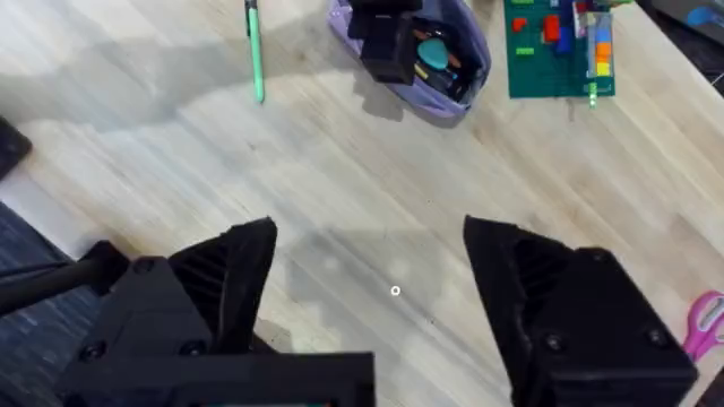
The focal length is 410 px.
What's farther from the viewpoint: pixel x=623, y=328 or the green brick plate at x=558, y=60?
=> The farther one is the green brick plate at x=558, y=60.
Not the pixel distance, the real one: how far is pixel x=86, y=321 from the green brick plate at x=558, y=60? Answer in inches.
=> About 56.2 inches apart.
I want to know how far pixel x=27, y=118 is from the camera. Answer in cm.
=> The camera is 48.0 centimeters from pixel x=27, y=118.
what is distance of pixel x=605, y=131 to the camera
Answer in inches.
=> Roughly 23.2 inches.
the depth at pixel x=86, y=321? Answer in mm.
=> It's 1255 millimeters away.
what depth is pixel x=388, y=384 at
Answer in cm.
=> Close to 54.0 centimeters.
